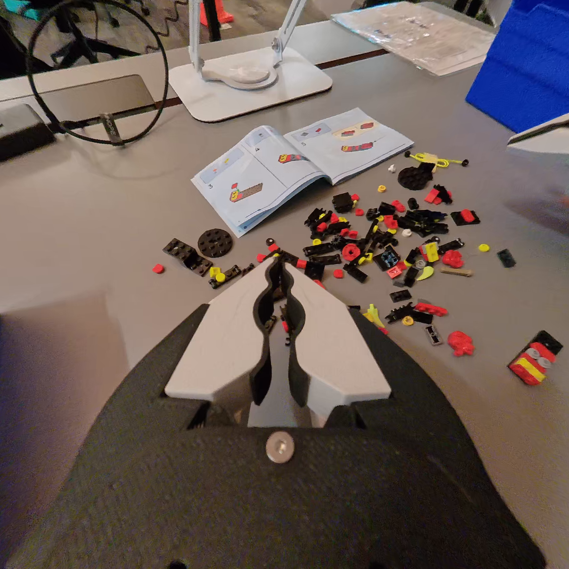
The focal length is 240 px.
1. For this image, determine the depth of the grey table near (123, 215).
9.6 inches.
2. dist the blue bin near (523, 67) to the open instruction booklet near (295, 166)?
12.2 inches.
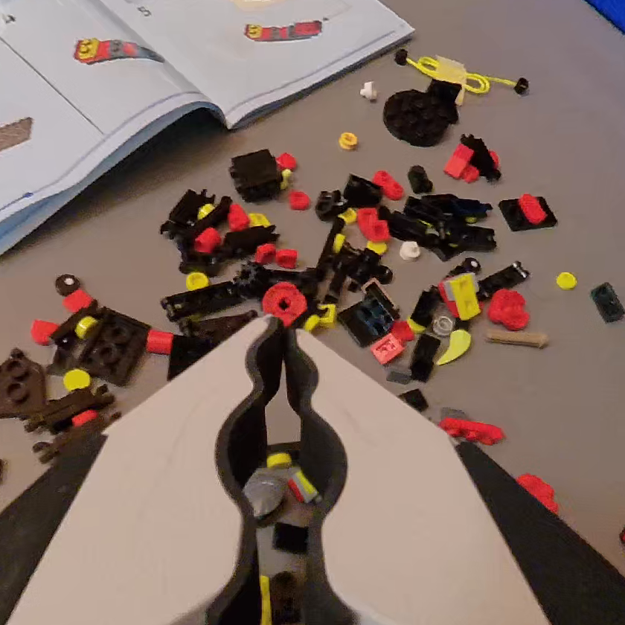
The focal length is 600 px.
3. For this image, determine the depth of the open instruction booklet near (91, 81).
9.2 inches.
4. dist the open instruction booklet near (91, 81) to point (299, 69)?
4.2 inches.
